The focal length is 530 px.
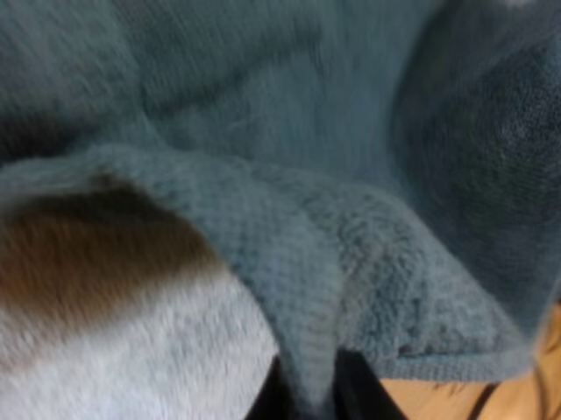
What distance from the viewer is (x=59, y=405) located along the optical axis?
0.513 ft

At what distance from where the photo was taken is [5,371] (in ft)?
0.474

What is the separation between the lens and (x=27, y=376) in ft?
0.486
